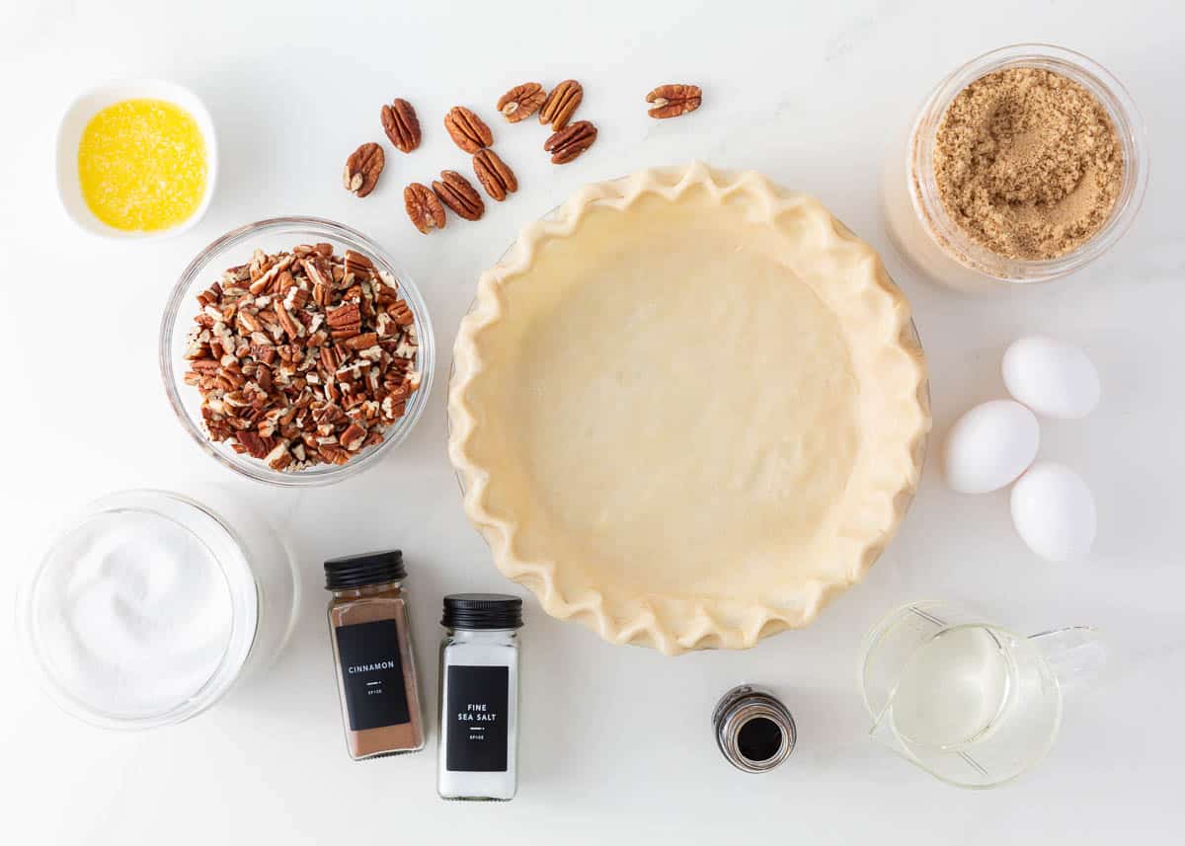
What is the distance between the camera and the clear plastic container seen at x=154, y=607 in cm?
About 62.2 centimeters.
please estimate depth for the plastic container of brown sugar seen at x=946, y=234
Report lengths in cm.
That's 61.9 centimeters.
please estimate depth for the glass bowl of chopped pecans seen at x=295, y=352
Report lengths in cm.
About 62.0 centimeters from the camera.
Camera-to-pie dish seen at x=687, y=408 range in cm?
66.0 centimeters, roughly.
